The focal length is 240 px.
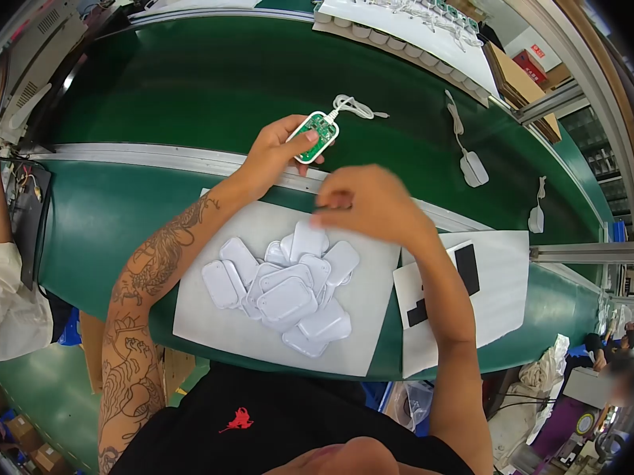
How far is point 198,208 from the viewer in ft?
0.944

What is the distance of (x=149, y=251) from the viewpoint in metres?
0.268

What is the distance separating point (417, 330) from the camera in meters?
0.397

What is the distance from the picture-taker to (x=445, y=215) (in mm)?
423

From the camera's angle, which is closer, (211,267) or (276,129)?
(276,129)

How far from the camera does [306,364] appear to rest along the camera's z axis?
35.9cm

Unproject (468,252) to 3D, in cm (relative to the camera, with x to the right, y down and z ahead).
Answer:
(30.4, 2.6, 41.9)

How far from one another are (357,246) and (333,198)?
0.298 feet

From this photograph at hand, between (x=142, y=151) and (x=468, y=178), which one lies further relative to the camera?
(x=468, y=178)

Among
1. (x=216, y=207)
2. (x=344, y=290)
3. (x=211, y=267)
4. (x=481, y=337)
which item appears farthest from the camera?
(x=481, y=337)

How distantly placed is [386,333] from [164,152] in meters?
0.498

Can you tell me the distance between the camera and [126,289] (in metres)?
0.251

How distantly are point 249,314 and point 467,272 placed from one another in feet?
1.350

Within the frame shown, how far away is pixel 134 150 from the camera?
0.337 m

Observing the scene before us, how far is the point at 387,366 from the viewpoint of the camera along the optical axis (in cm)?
38.3

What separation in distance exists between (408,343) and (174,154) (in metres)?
0.532

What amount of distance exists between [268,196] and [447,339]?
1.208 feet

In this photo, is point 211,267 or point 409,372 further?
point 409,372

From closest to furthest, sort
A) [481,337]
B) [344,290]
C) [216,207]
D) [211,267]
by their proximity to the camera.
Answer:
[216,207] < [211,267] < [344,290] < [481,337]

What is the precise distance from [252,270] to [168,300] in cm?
15.4

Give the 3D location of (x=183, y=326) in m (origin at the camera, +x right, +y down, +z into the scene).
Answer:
(-0.214, 0.142, 0.331)

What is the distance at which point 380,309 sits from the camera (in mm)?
383

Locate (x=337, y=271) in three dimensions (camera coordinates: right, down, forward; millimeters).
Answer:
(32, 52, 368)
